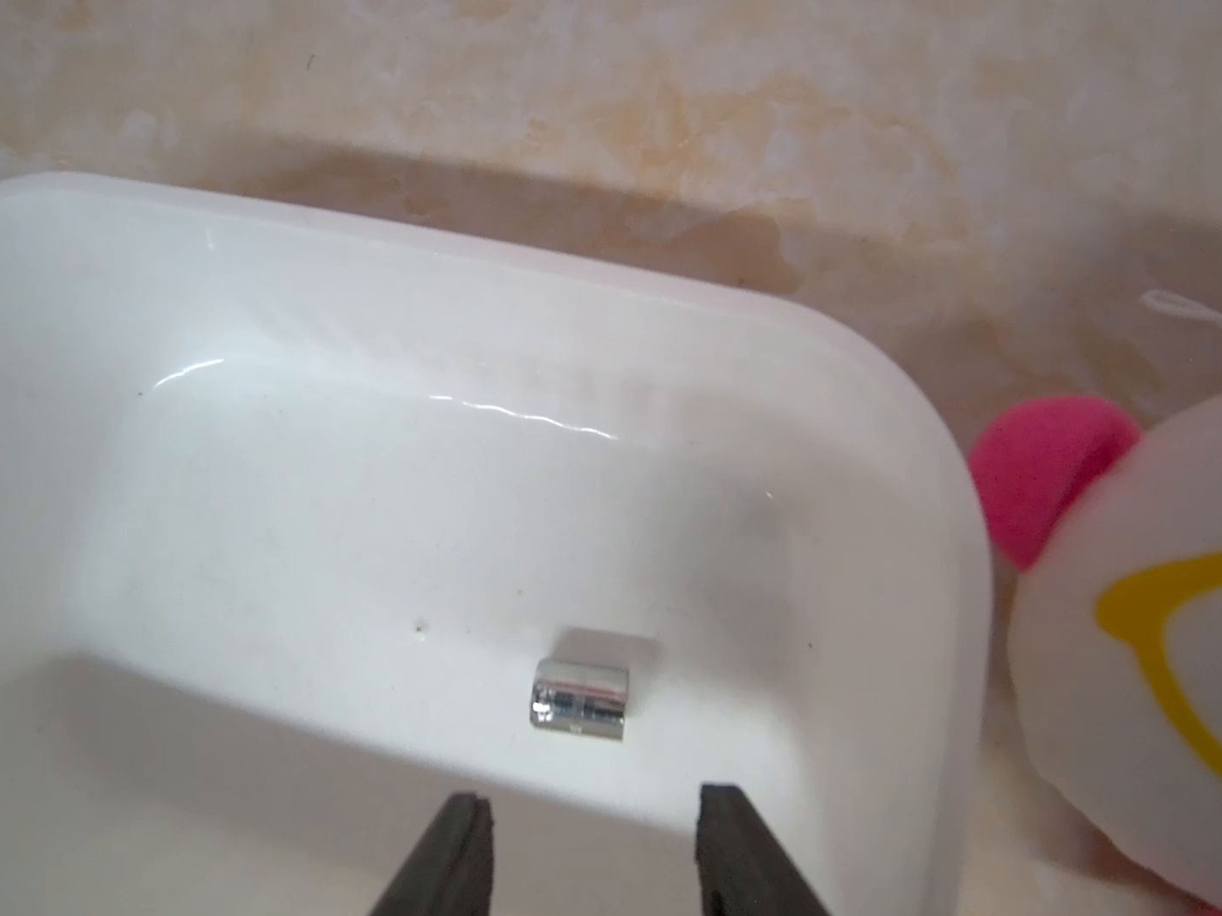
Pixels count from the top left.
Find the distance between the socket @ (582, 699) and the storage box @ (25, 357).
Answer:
0.178 m.
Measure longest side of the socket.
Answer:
0.026 m.
